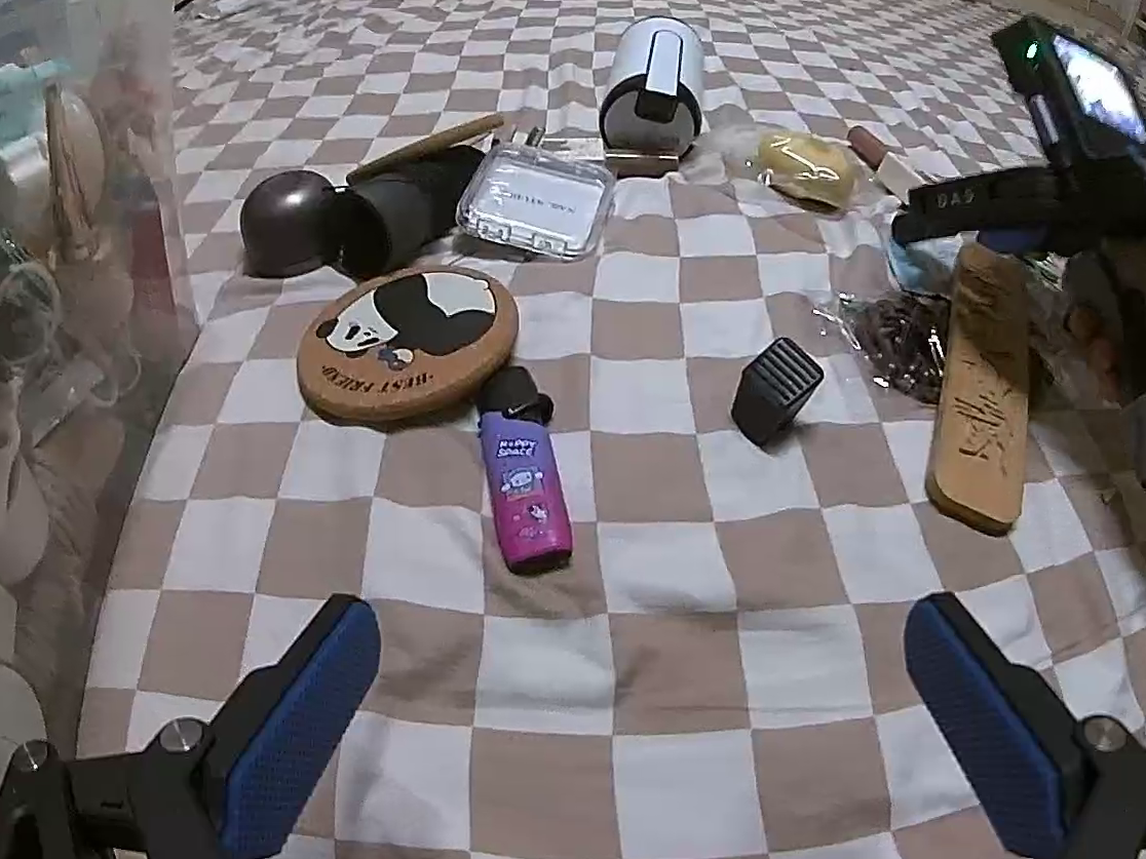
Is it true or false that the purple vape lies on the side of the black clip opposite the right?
true
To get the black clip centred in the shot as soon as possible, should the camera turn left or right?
right
